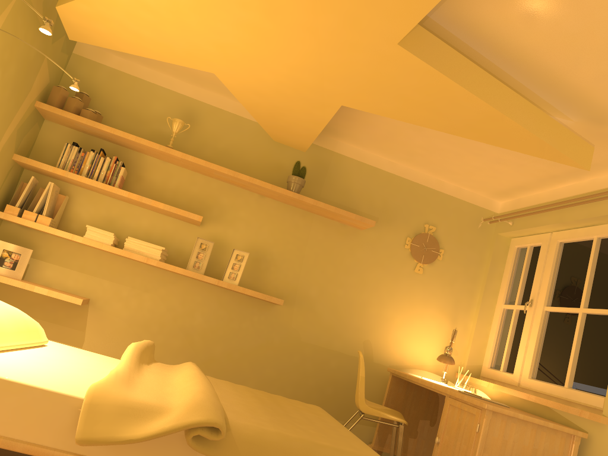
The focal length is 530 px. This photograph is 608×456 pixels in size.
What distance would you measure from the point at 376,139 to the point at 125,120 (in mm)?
1959

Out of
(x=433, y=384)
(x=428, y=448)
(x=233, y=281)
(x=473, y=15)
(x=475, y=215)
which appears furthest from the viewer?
(x=475, y=215)

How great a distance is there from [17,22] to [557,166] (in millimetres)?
3550

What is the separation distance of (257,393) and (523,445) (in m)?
1.52

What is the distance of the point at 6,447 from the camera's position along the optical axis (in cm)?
172

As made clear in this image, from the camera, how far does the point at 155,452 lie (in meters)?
1.82

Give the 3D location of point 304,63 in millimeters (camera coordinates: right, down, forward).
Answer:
(5, -877, 2813)

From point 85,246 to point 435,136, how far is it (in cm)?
269

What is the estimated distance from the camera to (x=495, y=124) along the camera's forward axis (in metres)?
2.85

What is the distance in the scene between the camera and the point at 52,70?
12.3 ft

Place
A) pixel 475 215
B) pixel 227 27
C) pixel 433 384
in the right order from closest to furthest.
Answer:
1. pixel 227 27
2. pixel 433 384
3. pixel 475 215

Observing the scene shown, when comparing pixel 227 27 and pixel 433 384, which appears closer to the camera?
pixel 227 27

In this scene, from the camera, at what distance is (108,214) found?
3.96m

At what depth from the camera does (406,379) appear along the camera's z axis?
12.9 feet

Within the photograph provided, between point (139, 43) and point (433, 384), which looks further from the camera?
point (433, 384)

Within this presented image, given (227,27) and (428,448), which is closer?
(227,27)

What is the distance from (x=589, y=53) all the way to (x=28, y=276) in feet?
12.3

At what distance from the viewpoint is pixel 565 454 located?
3.01 m

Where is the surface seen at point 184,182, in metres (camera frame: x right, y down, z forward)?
(-0.93, -0.36, 4.12)

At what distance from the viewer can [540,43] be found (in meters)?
2.47

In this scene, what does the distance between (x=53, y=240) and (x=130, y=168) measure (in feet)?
2.52

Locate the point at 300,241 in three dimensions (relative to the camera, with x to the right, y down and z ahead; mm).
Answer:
(-27, 114, 4287)

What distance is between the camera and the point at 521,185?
13.9ft
